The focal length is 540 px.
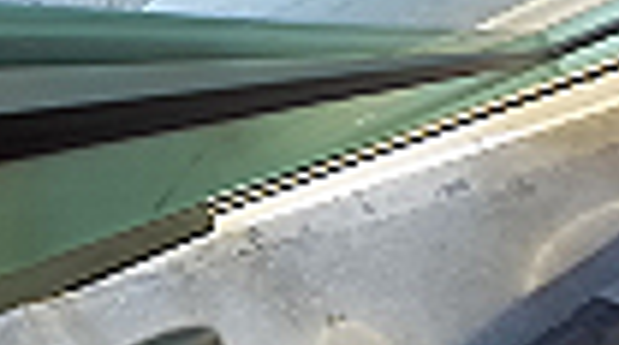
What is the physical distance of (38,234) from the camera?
16.7cm

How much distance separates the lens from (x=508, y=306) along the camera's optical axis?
42.48 inches

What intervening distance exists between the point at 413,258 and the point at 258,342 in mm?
520

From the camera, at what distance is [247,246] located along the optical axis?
4.589 ft

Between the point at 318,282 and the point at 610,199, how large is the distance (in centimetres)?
63.5

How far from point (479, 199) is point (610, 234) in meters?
0.22

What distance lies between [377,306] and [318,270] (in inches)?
6.31

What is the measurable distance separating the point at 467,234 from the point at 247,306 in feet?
2.07

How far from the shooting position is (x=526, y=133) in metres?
1.00

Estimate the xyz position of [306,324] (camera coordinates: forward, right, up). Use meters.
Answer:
(1.344, -0.011, -0.372)

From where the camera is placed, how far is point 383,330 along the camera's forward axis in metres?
1.23

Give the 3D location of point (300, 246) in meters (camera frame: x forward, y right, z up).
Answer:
(1.312, -0.025, -0.179)

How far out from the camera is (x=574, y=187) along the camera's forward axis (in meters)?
0.98

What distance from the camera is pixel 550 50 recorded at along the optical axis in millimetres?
710

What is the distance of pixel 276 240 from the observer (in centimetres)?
134.5

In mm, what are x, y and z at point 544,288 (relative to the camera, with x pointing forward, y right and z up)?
(991, 407, -202)

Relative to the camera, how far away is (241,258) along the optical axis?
1.42 metres
